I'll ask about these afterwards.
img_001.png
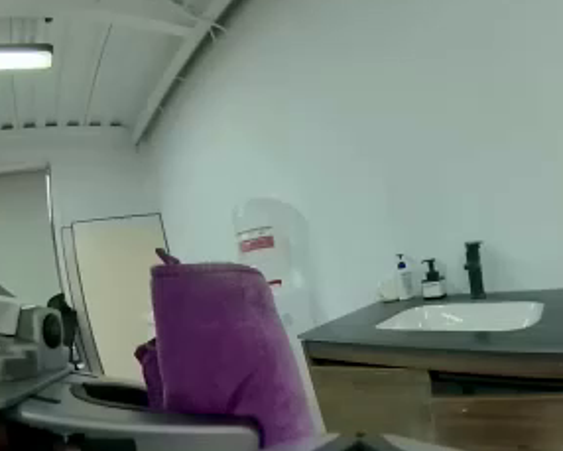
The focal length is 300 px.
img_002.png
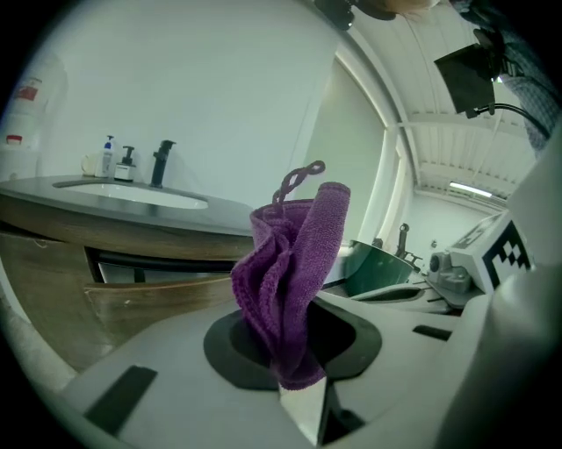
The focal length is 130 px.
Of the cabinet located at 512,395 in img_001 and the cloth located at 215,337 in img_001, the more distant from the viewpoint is the cabinet.
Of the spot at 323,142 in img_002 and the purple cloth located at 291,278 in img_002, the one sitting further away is the spot at 323,142 in img_002.
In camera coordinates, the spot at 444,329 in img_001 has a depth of 615 mm.
